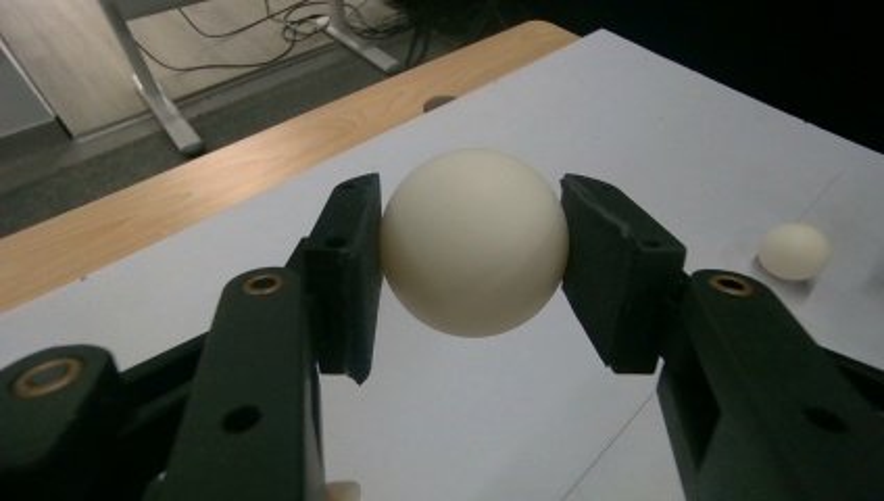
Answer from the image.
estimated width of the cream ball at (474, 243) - 0.04 meters
